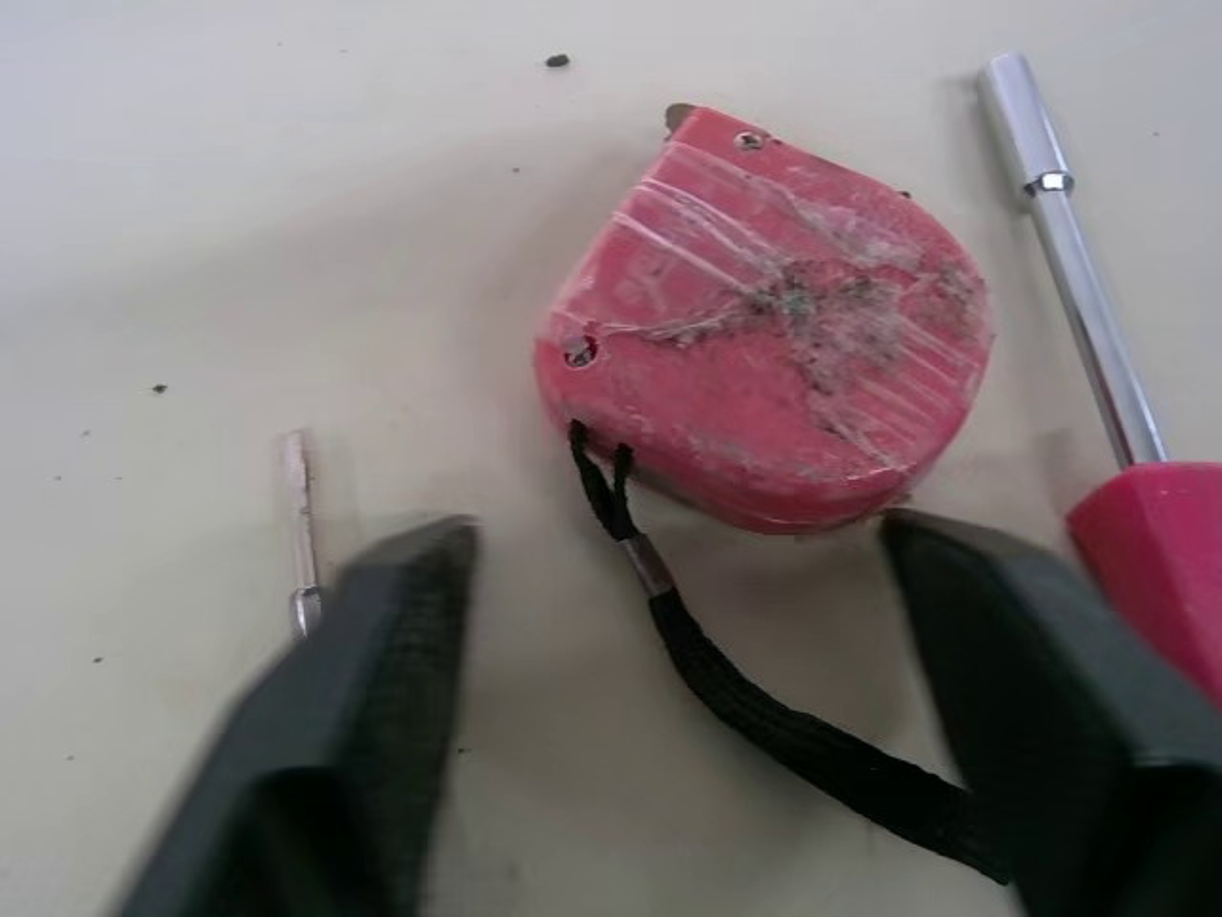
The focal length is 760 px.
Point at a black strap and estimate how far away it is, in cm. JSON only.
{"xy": [766, 709], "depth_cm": 9.5}
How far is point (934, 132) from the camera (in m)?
0.138
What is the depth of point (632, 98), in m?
0.138
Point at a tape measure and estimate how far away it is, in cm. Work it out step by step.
Location: (774, 375)
Edge pixels: (598, 239), (953, 435)
Apparent span = sqrt((953 - 598)^2 + (435 - 239)^2) = 406 px
Actual span ≈ 5.6 cm
Depth = focal length * actual span / apparent span = 760 * 5.6 / 406 = 10.5 cm
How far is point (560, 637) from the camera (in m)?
0.101
